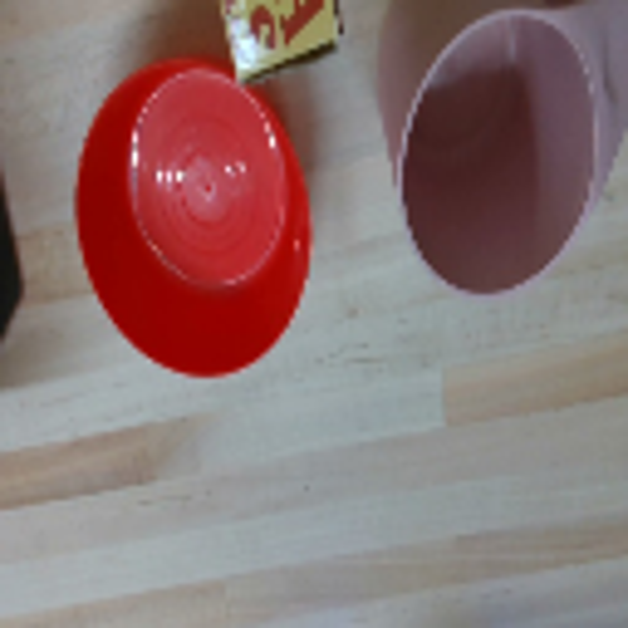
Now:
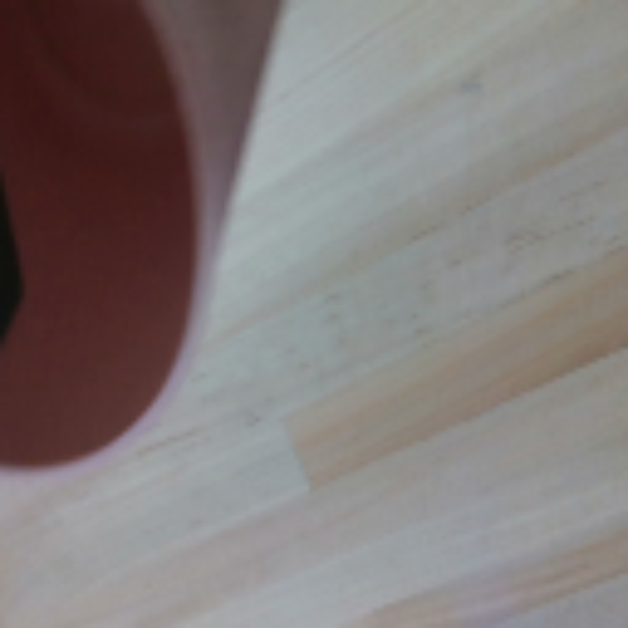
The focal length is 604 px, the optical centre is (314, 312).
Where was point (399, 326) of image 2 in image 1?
[535, 322]
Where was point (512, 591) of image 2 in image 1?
[553, 535]
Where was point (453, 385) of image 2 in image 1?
[555, 372]
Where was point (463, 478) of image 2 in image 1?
[544, 440]
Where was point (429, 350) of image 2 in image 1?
[547, 344]
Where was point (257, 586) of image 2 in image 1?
[389, 485]
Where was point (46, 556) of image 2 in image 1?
[256, 420]
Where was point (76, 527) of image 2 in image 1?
[286, 403]
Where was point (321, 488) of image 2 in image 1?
[454, 421]
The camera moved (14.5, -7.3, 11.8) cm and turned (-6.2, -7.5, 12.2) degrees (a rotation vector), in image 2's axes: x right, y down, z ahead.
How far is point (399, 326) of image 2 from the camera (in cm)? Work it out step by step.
Match in image 1: (535, 322)
Lens distortion: small
Corrected for the turn = (535, 322) rotated by (6.2, 7.5, -12.2) degrees = (621, 196)
Disparity in x = 621 - 399 = 222 px
Pixels from centre = 621 - 314 = 307 px
Depth = (focal length * move right - pixels from centre * move ahead) / disparity = (604 * 14.5 - 307 * 11.8) / 222 = (8758 - 3622.6) / 222 = 5135.4 / 222 = 23.1 cm
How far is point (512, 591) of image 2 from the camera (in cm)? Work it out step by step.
Match in image 1: (553, 535)
Lens distortion: small, but non-square pixels can throw off triangulation
Estimated depth ~ 29.6 cm
